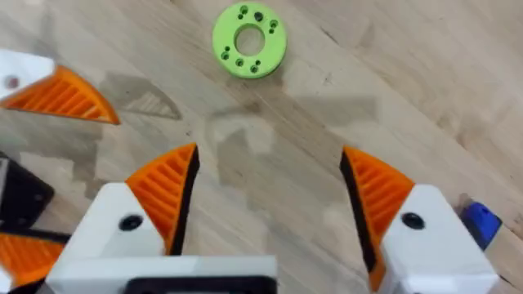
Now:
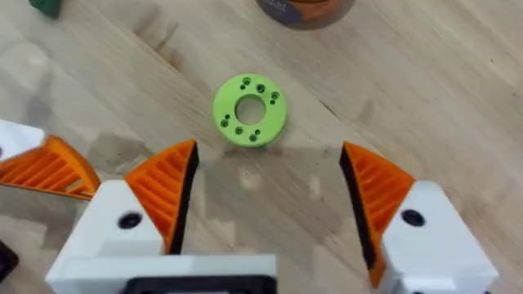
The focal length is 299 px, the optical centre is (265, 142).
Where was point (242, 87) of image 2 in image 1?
[240, 17]
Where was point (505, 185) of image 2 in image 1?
[505, 104]
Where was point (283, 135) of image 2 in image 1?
[283, 65]
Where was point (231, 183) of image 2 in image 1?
[236, 114]
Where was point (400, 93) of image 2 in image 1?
[403, 14]
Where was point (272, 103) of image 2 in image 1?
[271, 32]
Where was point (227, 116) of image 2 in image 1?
[227, 48]
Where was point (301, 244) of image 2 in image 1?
[304, 168]
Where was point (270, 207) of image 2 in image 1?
[274, 135]
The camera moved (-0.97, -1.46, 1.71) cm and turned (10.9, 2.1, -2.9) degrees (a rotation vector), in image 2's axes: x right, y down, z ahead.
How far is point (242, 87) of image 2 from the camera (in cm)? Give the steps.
In image 1: (240, 17)
Lens distortion: small
Without the rotation = (240, 17) rotated by (-10.9, -2.1, 2.9) degrees = (235, 78)
Parallax in y = 78 - 87 = -9 px, too small to triangulate
Depth by eye ~ 36.3 cm
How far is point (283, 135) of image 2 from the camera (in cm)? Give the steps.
In image 1: (283, 65)
Lens distortion: small
Without the rotation = (283, 65) rotated by (-10.9, -2.1, 2.9) degrees = (274, 124)
Parallax in y = 124 - 135 = -11 px
Pixels from centre = 124 - 142 = -18 px
Depth = (focal length * move down - pixels from centre * move ahead) / parallax = (299 * (-1.46) - (-18) * 1.71) / (-11) = (-436.54 - (-30.78)) / (-11) = -405.76 / (-11) = 36.9 cm
